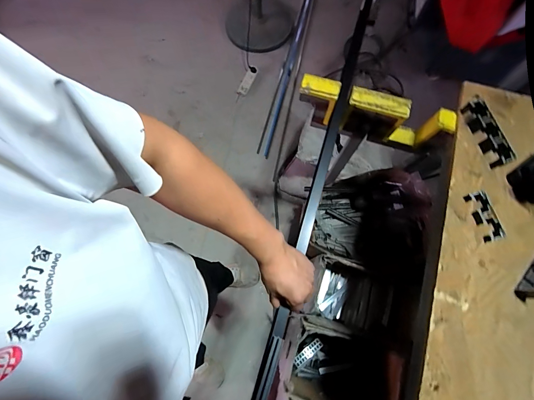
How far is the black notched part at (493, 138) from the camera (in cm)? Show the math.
Edge pixels: (469, 101), (504, 165)
True size ~ 14.3 cm
Size in the image = sqrt((504 - 469)**2 + (165 - 101)**2) = 73 px
Focal length ~ 290 px
Distance = focal length * true size / size in the image = 290 * 14.3 / 73 = 56.8 cm
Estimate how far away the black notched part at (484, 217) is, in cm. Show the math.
Edge pixels: (473, 192), (496, 240)
True size ~ 9.8 cm
Size in the image = sqrt((496 - 473)**2 + (240 - 192)**2) = 53 px
Distance = focal length * true size / size in the image = 290 * 9.8 / 53 = 53.6 cm
